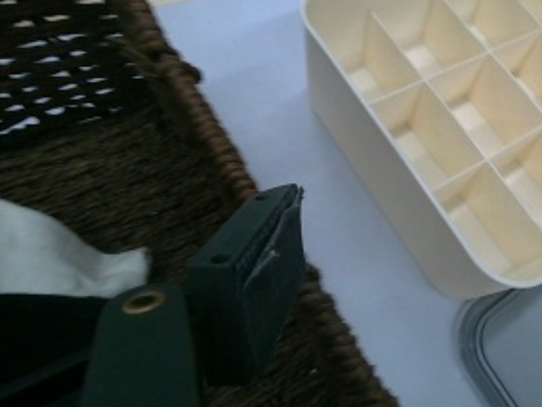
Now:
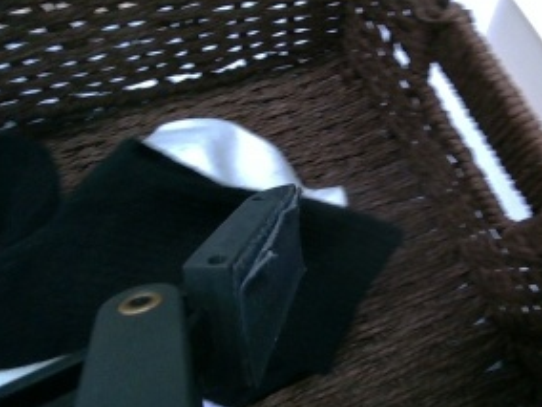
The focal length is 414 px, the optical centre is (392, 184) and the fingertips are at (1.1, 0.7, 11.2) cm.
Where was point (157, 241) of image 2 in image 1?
out of view
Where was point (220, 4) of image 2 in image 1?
out of view
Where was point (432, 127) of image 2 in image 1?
[225, 178]
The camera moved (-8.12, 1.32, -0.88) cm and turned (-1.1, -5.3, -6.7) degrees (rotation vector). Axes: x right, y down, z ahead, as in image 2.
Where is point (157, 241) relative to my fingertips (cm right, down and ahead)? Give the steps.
Same point in image 1: out of view, so can't triangulate
Depth by eye ≈ 17.2 cm
Right of the camera = (x − centre x) × depth ÷ focal length = (157 − 392) × 17.2 ÷ 414 = -9.8 cm
Down from the camera = (y − centre y) × depth ÷ focal length = (241 − 184) × 17.2 ÷ 414 = 2.4 cm
From the fingertips = (right, down, depth) − fingertips = (-9.8, 2.4, 17.2) − (1.1, 0.7, 11.2) = (-10.9, 1.7, 6.0) cm
Between the fingers? no
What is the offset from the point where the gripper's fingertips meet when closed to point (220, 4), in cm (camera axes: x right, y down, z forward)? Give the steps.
Same point in image 1: out of view, so can't triangulate
Depth by eye ≈ 21.1 cm
Right of the camera = (x − centre x) × depth ÷ focal length = (220 − 392) × 21.1 ÷ 414 = -8.8 cm
Down from the camera = (y − centre y) × depth ÷ focal length = (4 − 184) × 21.1 ÷ 414 = -9.2 cm
From the fingertips = (right, down, depth) − fingertips = (-8.8, -9.2, 21.1) − (1.1, 0.7, 11.2) = (-9.9, -9.9, 9.9) cm
Between the fingers? no
